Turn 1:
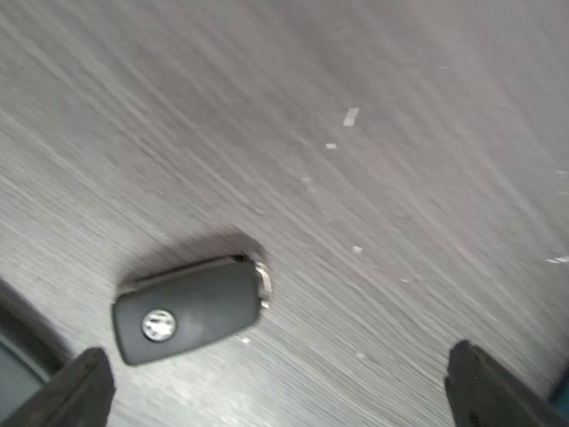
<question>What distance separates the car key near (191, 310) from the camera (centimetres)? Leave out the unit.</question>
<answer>16.0</answer>
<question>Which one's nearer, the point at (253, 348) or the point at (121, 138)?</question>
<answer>point at (121, 138)</answer>
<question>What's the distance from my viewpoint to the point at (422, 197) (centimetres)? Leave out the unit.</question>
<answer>21.1</answer>
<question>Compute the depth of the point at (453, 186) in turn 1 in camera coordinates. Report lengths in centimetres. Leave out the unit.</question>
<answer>21.7</answer>
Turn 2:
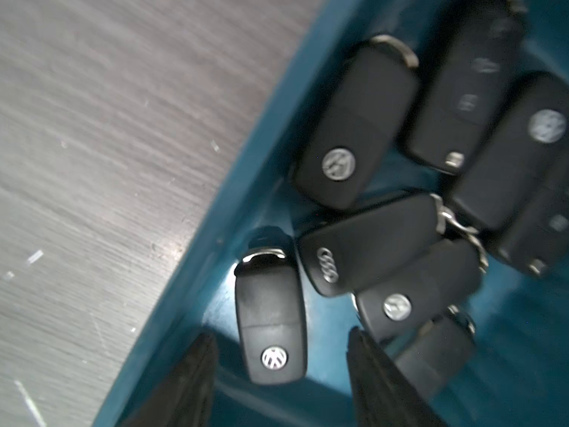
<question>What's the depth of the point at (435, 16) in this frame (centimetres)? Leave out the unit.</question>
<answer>10.7</answer>
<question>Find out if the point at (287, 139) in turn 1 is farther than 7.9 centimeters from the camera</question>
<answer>yep</answer>
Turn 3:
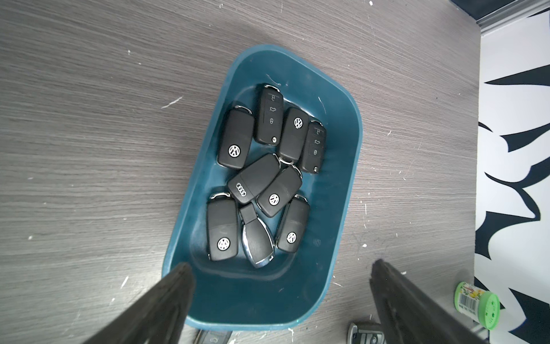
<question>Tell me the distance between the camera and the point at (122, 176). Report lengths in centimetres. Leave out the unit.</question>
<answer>18.9</answer>
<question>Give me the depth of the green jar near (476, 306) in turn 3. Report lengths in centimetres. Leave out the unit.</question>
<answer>40.9</answer>
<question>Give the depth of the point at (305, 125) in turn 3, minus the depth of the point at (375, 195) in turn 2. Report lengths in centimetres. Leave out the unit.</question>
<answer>12.9</answer>
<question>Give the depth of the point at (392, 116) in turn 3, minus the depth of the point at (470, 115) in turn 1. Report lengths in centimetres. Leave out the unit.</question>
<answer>14.9</answer>
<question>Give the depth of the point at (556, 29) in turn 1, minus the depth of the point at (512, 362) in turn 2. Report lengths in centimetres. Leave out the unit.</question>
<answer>10.0</answer>
